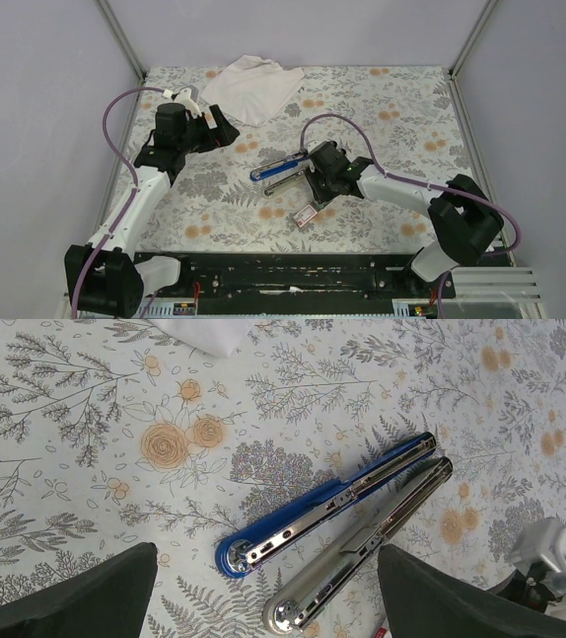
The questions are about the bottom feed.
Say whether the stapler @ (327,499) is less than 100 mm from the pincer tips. no
